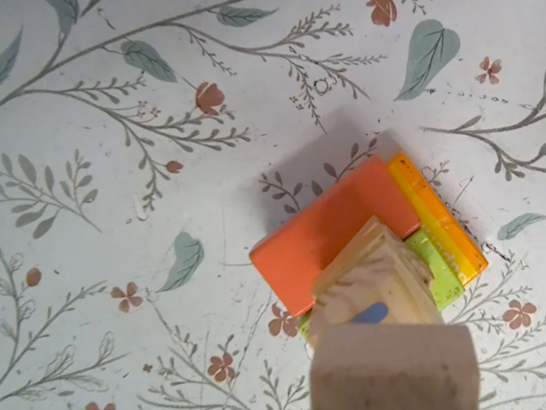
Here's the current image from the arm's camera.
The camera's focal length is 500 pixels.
- pixel (539, 269) further than 80 mm from cam
Reply YES or NO.
- YES.
- What distance separates the plain tan block at (391, 391) from the camera?
- ~84 mm.
- Tell me which of pixel (530, 244) and the wood block tower at (368, 243) sits nearer to the lens.
- The wood block tower at (368, 243).
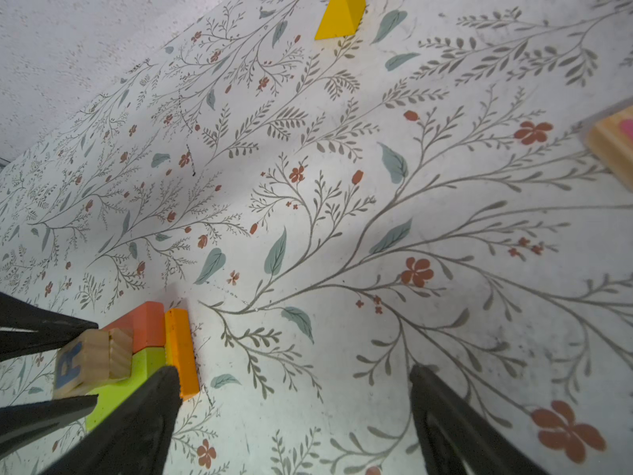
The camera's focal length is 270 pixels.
- pixel (223, 180) further than 350 mm from cam
Reply YES or NO.
- NO.
- What distance separates the yellow wedge at (339, 18) from the camera?
- ~215 mm.
- Tell me which of pixel (599, 434) and pixel (485, 202) sits nearer to the lens.
- Pixel (599, 434).
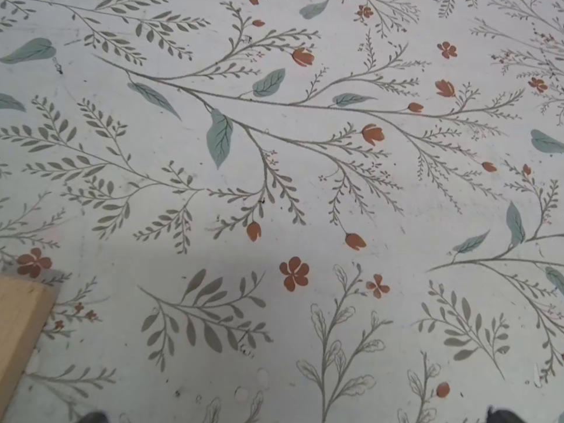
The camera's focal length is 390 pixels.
- pixel (329, 85) further than 200 mm from cam
Reply YES or NO.
- YES.
- What distance separates pixel (43, 377) from the camera?
- ~178 mm.
- Tell me which of pixel (536, 238) and pixel (301, 308) sits nearer to the lens.
- Pixel (301, 308).
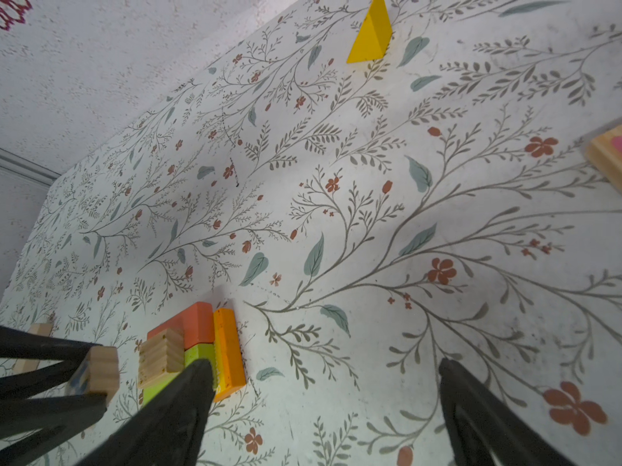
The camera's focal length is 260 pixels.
- pixel (390, 203) further than 280 mm from cam
Reply YES or NO.
- NO.
- What distance separates the yellow wedge at (372, 34) from the camera?
- ~220 mm.
- Tell me which of pixel (96, 219) and pixel (351, 185) sits nearer to the lens.
- Pixel (351, 185).
